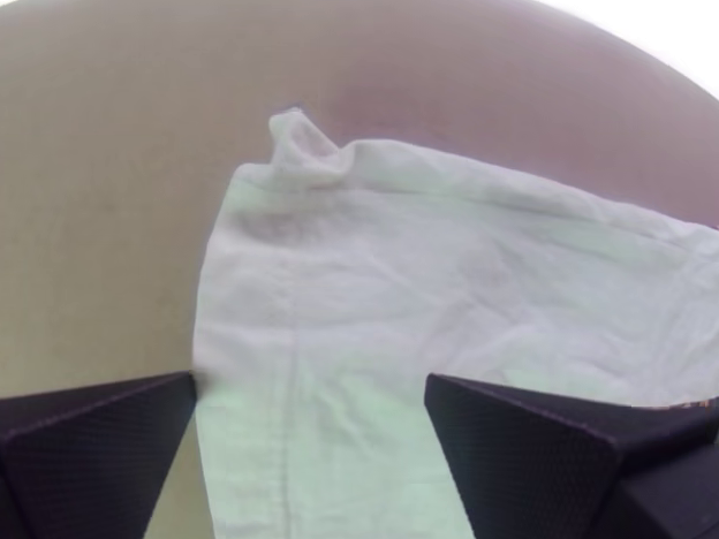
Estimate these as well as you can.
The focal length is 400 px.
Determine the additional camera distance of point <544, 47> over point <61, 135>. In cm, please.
~7.0 centimeters
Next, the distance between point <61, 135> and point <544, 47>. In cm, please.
~31.6 centimeters
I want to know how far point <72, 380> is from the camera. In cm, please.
~14.7 centimeters
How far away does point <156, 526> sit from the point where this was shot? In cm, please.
~14.3 centimeters
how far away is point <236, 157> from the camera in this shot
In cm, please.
~17.8 centimeters
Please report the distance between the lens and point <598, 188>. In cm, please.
~21.9 centimeters
